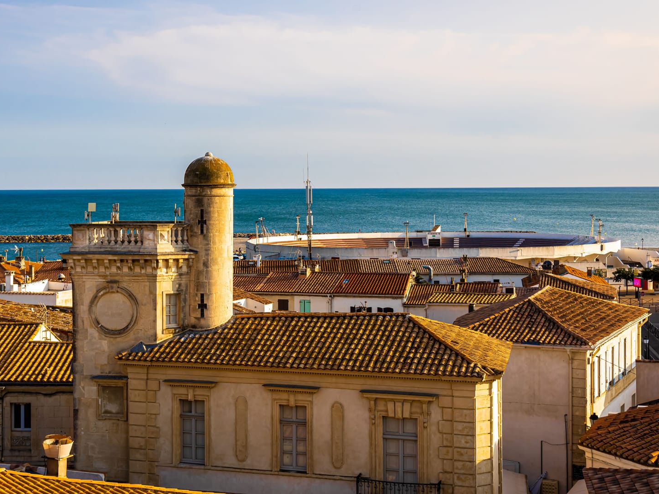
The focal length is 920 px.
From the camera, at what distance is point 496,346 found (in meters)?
25.0

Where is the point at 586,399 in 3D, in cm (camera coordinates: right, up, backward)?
(814, -483, -2916)

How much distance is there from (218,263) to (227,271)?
1.61 ft

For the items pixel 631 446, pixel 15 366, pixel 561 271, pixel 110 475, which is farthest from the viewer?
pixel 561 271

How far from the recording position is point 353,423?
22.4m

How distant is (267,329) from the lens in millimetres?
24533

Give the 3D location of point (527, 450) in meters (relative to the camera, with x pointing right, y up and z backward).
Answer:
(6.44, -6.62, -29.97)

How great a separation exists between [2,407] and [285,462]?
459 inches

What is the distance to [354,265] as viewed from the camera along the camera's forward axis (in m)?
68.9

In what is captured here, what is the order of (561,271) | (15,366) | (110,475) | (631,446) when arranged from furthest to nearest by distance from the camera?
(561,271), (15,366), (110,475), (631,446)

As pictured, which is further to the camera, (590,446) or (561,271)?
(561,271)

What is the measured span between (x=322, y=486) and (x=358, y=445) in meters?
1.40

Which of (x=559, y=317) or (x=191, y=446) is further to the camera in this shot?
(x=559, y=317)

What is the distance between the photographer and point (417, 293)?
2035 inches

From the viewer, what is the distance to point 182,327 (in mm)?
25435

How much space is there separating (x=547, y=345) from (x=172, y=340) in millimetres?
12247

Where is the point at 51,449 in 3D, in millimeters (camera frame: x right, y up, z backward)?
(-6005, -4368, -19644)

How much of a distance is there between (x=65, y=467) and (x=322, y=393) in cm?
635

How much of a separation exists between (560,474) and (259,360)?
1226 cm

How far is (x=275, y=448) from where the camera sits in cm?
2298

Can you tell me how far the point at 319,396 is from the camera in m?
22.7

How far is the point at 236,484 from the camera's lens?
23.2 m

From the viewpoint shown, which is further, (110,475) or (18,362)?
(18,362)
